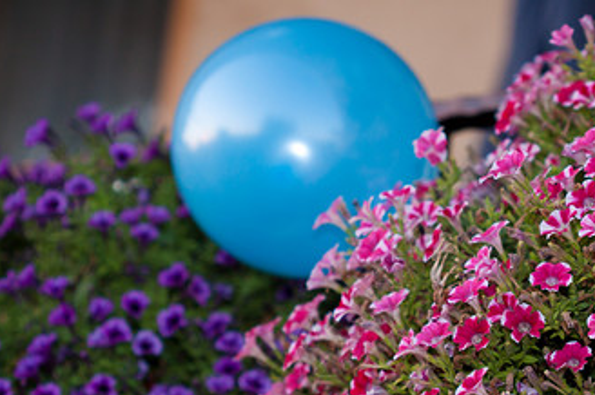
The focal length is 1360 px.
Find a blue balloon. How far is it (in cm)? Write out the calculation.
Location: (294, 136)
Edges: (196, 220), (394, 53)
Size in pixels = √((394 − 196)² + (220 − 53)²) = 259 px
Physical size ≈ 26.1 cm
Depth = focal length × physical size / size in pixels = 1360 × 26.1 / 259 = 137.1 cm
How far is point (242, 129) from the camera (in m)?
1.363
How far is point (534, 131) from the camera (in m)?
1.298
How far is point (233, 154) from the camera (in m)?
1.365
